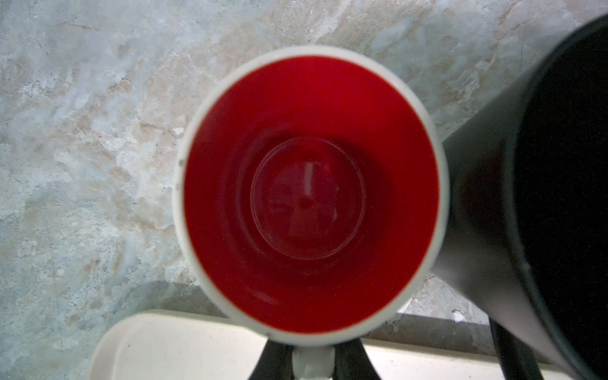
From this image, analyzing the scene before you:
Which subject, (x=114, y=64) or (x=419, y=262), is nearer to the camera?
(x=419, y=262)

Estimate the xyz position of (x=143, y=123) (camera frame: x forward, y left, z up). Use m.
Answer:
(0.160, 0.126, 0.044)

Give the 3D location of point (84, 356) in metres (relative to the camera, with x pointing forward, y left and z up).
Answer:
(0.141, 0.150, -0.105)

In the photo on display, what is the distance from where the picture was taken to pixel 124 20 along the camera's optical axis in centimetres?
17.1

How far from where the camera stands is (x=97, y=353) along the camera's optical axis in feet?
0.42

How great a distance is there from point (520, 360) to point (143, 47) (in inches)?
11.40

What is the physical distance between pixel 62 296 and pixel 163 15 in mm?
206

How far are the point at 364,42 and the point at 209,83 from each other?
12.0cm

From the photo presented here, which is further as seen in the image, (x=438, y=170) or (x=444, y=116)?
(x=444, y=116)

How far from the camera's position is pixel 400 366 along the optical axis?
130mm

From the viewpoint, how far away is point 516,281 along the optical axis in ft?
0.14

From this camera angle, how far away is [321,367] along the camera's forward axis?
6.5cm

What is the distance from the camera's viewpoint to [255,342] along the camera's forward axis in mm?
135

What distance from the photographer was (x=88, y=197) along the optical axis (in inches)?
6.08

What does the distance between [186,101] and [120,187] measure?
0.248 ft

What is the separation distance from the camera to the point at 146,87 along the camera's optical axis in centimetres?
16.4

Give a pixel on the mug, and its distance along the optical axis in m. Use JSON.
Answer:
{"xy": [309, 190], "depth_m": 0.132}
